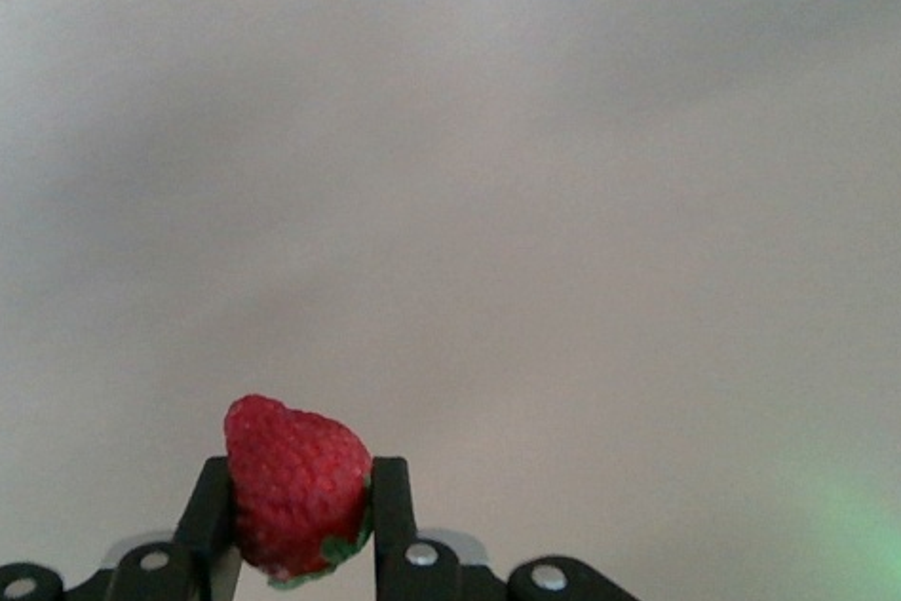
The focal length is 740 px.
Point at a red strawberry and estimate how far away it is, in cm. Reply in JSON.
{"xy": [301, 468], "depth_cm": 14.1}
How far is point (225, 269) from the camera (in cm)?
33.3
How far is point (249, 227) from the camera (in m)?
0.324
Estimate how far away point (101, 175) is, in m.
0.311
